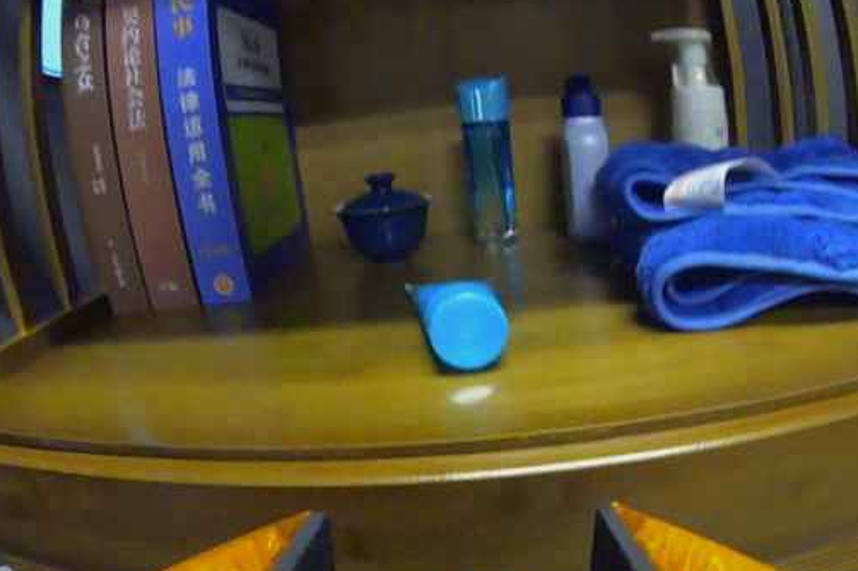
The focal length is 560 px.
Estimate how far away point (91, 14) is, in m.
0.275
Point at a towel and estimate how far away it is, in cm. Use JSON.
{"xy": [788, 235], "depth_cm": 20.6}
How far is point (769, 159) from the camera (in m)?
0.258
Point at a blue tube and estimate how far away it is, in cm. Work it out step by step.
Pixel: (460, 323)
Edges: (424, 336), (504, 312)
Apparent size = sqrt((504 - 424)^2 + (336 - 312)^2) = 84 px
Actual size ≈ 3.2 cm
Distance = focal length * actual size / apparent size = 560 * 3.2 / 84 = 21.3 cm
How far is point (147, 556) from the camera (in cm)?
16.8
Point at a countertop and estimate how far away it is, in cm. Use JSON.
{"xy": [310, 388], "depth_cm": 21.5}
